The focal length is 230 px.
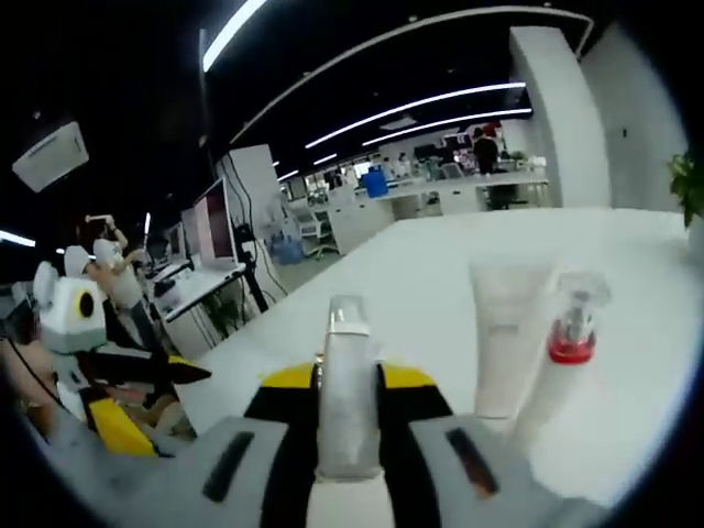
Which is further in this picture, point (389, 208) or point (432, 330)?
point (389, 208)

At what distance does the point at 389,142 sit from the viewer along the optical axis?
5372mm

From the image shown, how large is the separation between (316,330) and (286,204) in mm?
3643

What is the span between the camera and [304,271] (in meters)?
3.259

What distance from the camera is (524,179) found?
67.68 inches

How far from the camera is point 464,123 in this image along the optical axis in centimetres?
450.1

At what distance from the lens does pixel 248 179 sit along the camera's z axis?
14.102 feet

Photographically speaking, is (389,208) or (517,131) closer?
(389,208)

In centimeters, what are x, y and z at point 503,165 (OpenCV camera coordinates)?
(246.5, -156.7, 287.5)

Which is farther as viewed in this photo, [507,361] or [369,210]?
[369,210]

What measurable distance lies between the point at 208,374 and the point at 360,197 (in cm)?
324.9

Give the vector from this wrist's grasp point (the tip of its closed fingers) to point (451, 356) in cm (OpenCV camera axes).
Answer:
(12.9, 7.5, 15.1)

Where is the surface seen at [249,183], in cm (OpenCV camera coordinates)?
(-211.5, -167.1, 431.6)

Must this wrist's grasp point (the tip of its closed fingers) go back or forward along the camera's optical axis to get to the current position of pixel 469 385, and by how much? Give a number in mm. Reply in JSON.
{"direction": "forward", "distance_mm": 95}

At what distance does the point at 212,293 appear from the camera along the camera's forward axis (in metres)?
0.499

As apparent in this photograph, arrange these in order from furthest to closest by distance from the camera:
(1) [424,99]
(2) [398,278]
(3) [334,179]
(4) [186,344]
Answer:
(3) [334,179] > (1) [424,99] > (4) [186,344] > (2) [398,278]

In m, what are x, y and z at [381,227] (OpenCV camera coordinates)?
(0.383, -0.440, 2.813)

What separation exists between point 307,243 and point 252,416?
3728 mm

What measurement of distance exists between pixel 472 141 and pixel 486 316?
16.403ft

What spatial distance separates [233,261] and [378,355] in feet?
1.456

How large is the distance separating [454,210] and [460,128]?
415.8cm

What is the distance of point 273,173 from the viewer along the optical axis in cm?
470.9

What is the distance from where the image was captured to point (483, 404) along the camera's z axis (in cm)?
14.7

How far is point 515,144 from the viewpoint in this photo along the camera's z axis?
3924 millimetres

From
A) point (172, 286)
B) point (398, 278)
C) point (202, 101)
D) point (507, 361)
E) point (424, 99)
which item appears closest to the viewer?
point (507, 361)

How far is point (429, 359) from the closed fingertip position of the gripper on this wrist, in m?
0.207

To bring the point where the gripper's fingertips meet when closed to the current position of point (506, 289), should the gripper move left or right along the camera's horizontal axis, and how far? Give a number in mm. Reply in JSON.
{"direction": "right", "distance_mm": 81}
